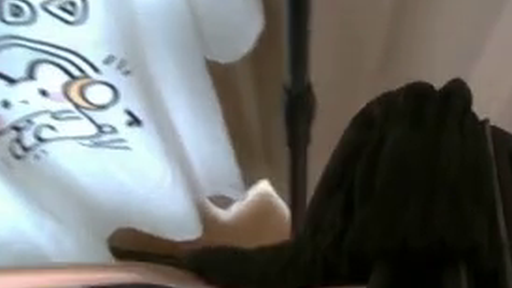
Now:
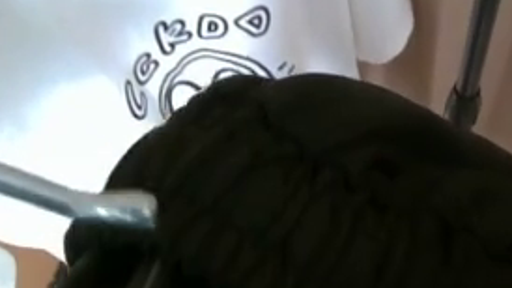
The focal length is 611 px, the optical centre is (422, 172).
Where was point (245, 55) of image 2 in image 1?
[64, 45]
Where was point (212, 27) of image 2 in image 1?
[15, 10]
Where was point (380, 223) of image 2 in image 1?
moved
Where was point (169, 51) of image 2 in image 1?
out of view
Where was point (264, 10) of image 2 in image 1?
out of view
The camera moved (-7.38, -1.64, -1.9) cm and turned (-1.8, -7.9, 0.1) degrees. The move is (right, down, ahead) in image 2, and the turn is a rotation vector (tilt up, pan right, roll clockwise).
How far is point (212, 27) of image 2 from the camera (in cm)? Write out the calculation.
Same point in image 1: (15, 10)
Lens distortion: too large to triangulate
Estimated depth ≈ 55.4 cm
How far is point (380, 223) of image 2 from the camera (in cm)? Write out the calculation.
Same point in image 1: it moved, so can't triangulate
Estimated depth ≈ 12.1 cm
